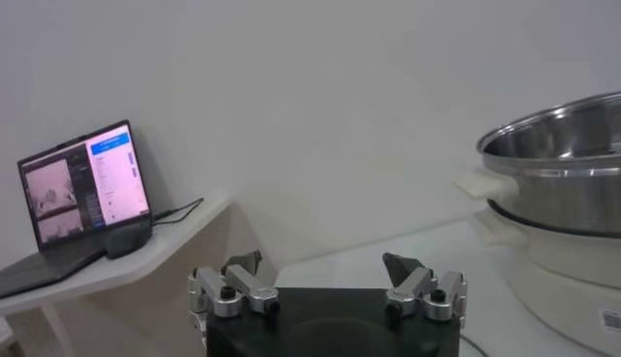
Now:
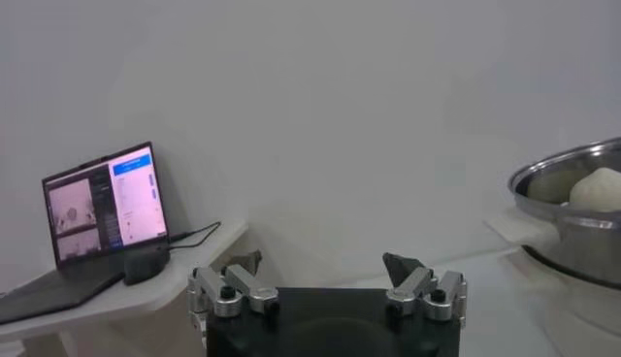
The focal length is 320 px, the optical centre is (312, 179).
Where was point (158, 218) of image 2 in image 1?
[140, 197]
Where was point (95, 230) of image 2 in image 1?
[76, 211]
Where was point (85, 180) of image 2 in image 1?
[63, 161]
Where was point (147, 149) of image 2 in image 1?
[125, 127]
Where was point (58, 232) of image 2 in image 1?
[38, 215]
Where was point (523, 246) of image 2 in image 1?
[487, 201]
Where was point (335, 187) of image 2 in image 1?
[315, 160]
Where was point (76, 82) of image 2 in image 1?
[45, 60]
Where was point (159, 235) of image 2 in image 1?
[142, 213]
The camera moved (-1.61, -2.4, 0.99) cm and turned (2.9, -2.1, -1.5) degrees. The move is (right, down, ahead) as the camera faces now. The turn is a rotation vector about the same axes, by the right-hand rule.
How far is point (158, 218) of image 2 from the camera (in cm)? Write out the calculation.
Match in image 1: (140, 197)
Lens distortion: small
With the camera's turn undone = (140, 197) rotated by (-2.9, 2.1, 1.5) degrees = (154, 209)
Shift in y = 209 − 218 = -9 px, too small to triangulate
Depth ≈ 75.4 cm
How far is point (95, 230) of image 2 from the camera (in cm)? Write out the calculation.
Match in image 1: (76, 211)
Lens distortion: small
With the camera's turn undone = (76, 211) rotated by (-2.9, 2.1, 1.5) degrees = (91, 220)
Shift in y = 220 − 230 = -10 px
Pixels from centre = 220 − 179 = 41 px
Depth = (focal length × move down − pixels from centre × move ahead) / shift = (320 × (-2.4) − 41 × 0.99) / (-10) = (-768 − 40.59) / (-10) = -808.59 / (-10) = 80.9 cm
